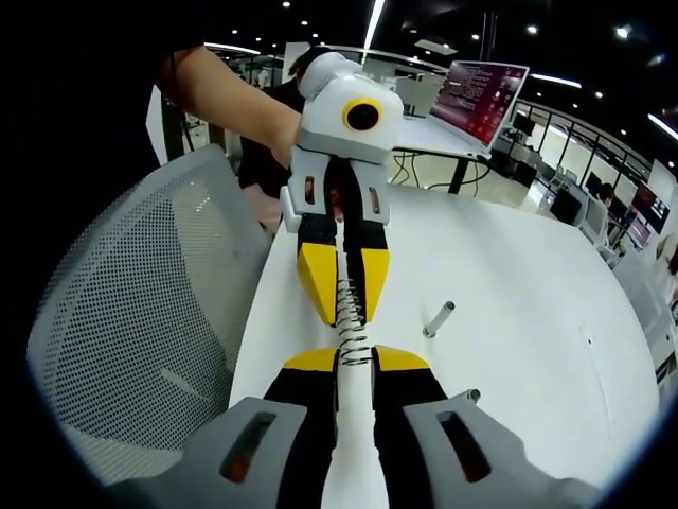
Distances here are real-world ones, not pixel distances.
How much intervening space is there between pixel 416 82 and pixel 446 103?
5.543 m

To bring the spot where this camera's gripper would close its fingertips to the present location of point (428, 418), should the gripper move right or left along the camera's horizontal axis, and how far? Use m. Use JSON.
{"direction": "right", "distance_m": 0.019}

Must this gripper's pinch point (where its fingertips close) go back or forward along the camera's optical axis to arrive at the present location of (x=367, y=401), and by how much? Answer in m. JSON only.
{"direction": "forward", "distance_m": 0.052}

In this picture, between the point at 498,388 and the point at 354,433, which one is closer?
the point at 354,433

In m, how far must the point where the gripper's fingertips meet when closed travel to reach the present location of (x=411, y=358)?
0.047

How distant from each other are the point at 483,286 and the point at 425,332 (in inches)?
5.72

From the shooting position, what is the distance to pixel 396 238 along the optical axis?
1.233 feet

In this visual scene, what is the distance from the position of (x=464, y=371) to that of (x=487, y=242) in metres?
0.298

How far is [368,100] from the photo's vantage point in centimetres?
11.7

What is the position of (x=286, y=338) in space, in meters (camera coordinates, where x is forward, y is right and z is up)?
(0.219, -0.066, -0.094)

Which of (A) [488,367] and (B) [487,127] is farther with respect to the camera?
(B) [487,127]

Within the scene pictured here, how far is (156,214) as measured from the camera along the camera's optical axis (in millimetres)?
151

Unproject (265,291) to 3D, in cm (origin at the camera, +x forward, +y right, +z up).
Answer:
(26.3, -10.3, -5.1)

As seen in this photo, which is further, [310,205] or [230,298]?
[230,298]

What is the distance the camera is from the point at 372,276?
0.141 metres

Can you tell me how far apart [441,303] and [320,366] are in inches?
9.28

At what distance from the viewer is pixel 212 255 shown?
21.6cm

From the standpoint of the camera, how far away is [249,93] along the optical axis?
213 mm

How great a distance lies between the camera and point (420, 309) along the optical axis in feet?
0.881

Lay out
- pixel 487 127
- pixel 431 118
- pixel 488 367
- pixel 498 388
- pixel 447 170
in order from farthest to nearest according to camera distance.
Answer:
pixel 447 170 > pixel 431 118 > pixel 487 127 > pixel 488 367 > pixel 498 388

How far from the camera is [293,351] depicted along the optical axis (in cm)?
20.9

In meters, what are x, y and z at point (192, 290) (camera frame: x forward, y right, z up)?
(0.181, -0.155, -0.040)

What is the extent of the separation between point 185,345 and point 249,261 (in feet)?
0.473

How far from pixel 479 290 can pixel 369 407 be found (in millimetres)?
239

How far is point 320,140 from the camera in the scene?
14.6 centimetres

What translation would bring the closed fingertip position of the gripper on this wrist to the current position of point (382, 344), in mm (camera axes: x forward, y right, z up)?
(102, 33, -41)

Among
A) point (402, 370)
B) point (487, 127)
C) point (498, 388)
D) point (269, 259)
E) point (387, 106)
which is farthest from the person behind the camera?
point (487, 127)
